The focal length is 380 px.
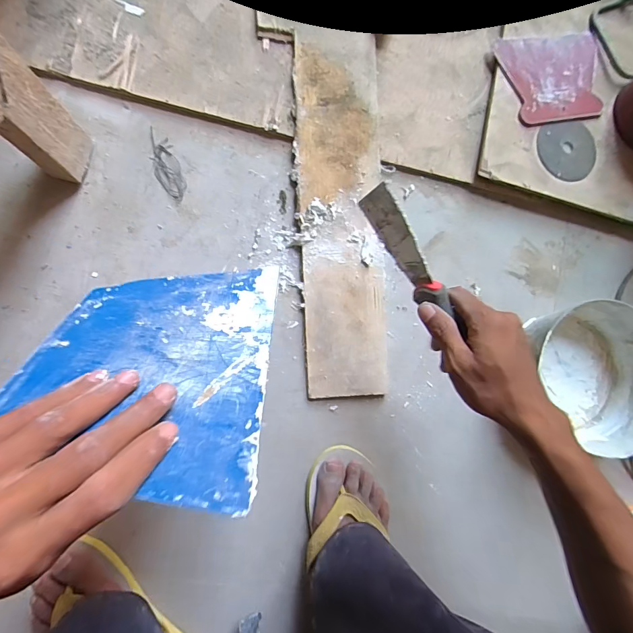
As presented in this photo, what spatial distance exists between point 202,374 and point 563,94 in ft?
2.026

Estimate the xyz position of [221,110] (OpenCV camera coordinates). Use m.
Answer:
(-0.116, -0.254, 0.467)

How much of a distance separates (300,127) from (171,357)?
0.360 metres

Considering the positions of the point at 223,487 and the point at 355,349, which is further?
the point at 355,349

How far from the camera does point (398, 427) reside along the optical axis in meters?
0.496

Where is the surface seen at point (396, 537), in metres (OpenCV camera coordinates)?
(0.111, 0.305, 0.522)

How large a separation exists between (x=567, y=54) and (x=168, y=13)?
541 millimetres

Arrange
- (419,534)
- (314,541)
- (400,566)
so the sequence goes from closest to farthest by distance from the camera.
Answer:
(400,566), (314,541), (419,534)

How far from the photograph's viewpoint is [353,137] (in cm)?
48.4

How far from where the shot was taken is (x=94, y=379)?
206 millimetres

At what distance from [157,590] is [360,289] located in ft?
1.410

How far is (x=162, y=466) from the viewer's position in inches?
6.96

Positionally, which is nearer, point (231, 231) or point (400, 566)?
point (400, 566)

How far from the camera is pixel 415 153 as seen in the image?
1.660 feet

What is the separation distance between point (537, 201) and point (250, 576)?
2.037ft

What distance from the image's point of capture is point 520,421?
0.924 feet

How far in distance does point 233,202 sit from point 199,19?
0.748 feet

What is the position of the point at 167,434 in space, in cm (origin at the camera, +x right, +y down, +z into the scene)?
(-7.2, 5.7, 18.3)

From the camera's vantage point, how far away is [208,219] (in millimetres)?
466

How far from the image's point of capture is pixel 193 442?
18.8cm

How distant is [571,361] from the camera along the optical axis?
0.537 m

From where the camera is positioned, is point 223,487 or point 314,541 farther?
point 314,541

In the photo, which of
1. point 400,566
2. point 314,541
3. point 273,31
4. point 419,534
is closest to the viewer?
point 400,566
